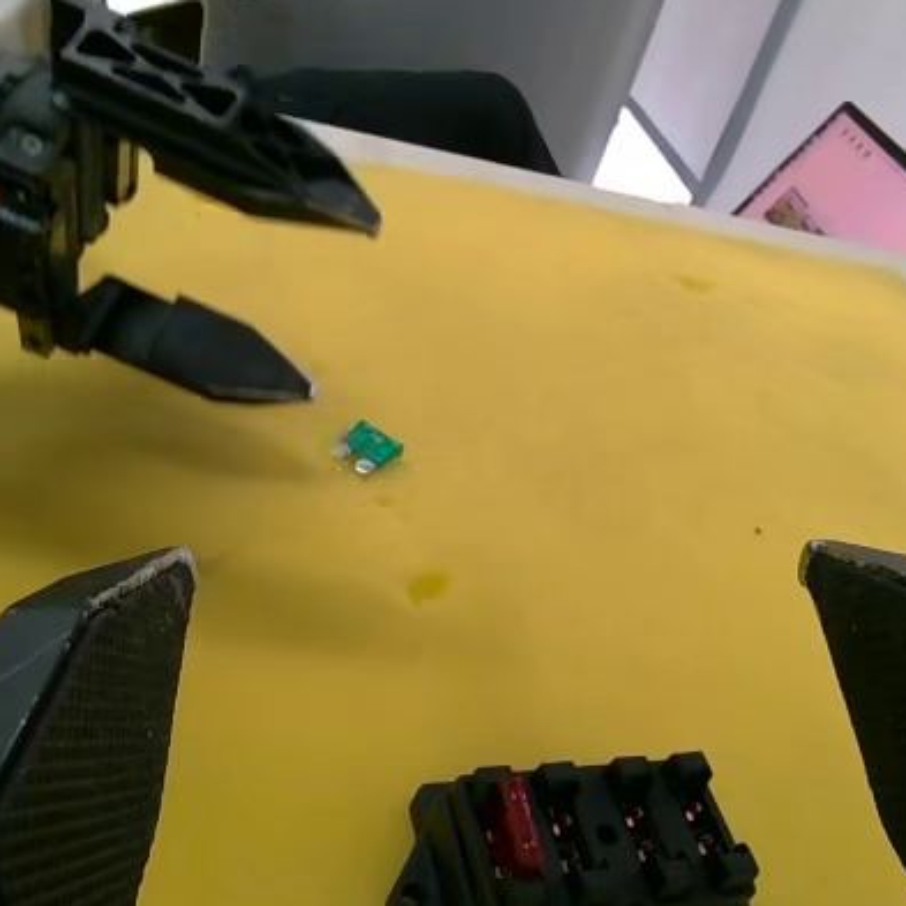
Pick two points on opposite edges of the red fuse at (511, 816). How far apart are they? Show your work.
Physical size: about 1.9 cm
Edges: (505, 778), (521, 876)
Apparent size = sqrt((521 - 505)^2 + (876 - 778)^2) = 99 px
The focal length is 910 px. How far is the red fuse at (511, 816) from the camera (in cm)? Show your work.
Depth = focal length * physical size / apparent size = 910 * 1.9 / 99 = 17.5 cm
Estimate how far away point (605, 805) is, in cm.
19.7
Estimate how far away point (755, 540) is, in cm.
32.6
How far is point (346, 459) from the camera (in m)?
0.305
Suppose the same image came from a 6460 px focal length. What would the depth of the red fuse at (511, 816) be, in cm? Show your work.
Depth = focal length * physical size / apparent size = 6460 * 1.9 / 99 = 124.0 cm
